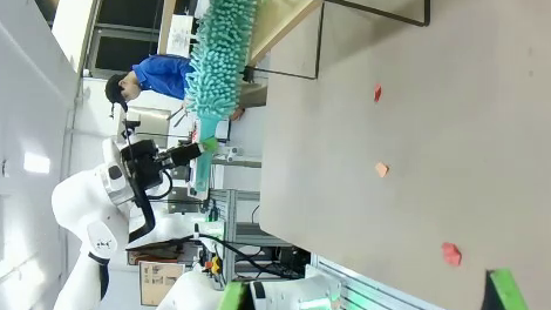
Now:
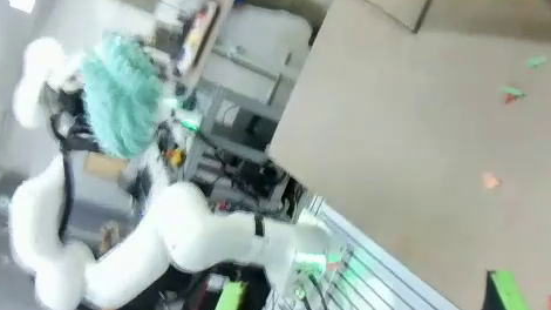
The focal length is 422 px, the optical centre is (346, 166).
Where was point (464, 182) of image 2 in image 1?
[369, 181]
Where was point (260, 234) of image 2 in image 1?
[262, 296]
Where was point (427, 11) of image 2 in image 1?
[320, 55]
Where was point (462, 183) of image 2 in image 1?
[368, 183]
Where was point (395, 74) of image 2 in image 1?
[314, 118]
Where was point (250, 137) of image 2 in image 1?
hidden
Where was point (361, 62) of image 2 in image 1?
[294, 120]
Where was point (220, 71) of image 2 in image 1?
[234, 177]
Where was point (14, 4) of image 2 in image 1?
[32, 174]
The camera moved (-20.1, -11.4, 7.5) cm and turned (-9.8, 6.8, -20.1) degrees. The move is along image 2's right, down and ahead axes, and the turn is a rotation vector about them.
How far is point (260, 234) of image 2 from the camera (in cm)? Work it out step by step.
Same point in image 1: (262, 296)
Lens distortion: too large to triangulate
Depth ≈ 92.5 cm
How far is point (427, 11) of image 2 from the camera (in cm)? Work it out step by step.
Same point in image 1: (320, 55)
Lens distortion: too large to triangulate
Depth ≈ 76.3 cm
